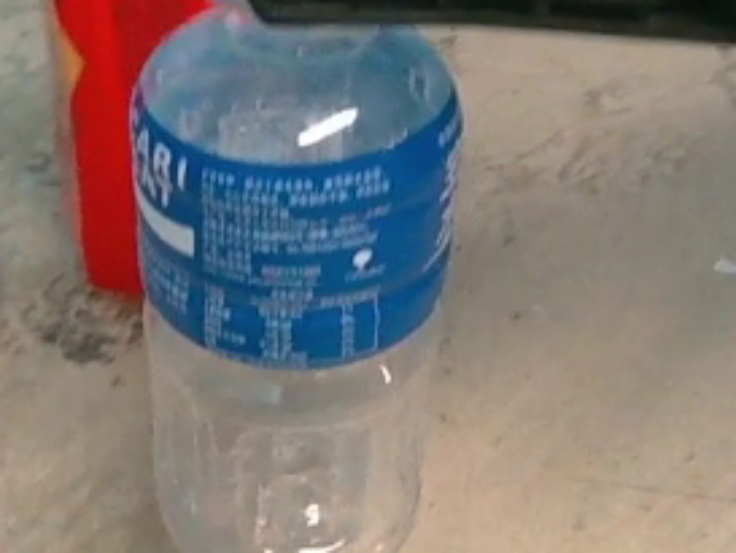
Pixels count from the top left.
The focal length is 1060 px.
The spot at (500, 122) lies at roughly 18.9in from the camera.
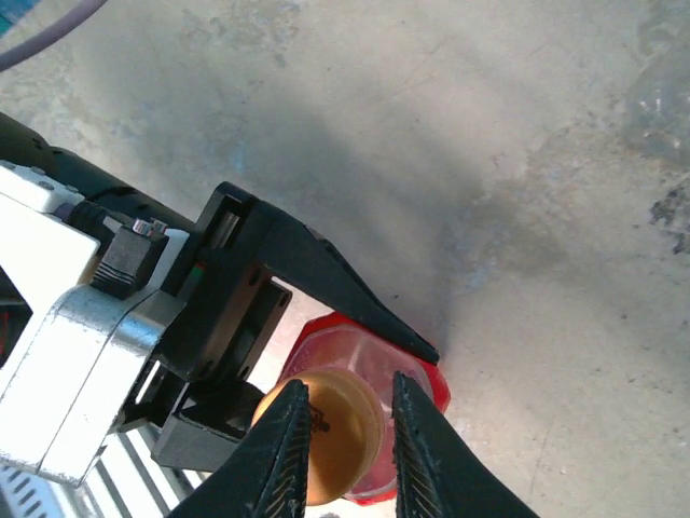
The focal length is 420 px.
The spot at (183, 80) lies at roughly 15.9in from the camera.
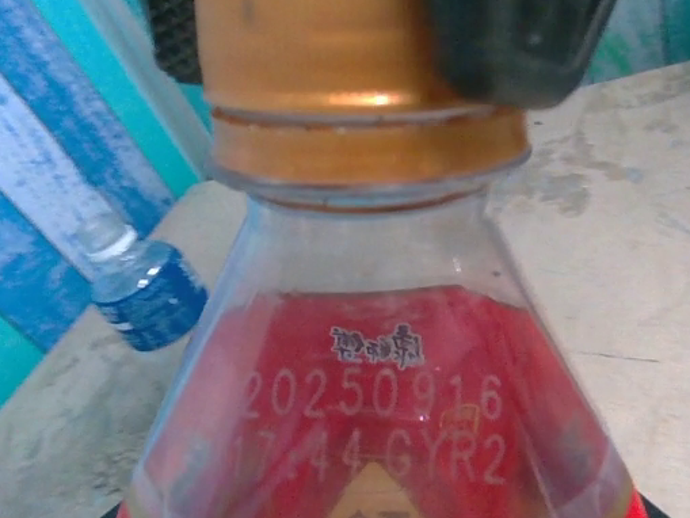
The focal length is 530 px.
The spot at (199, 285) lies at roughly 14.7in from the camera.
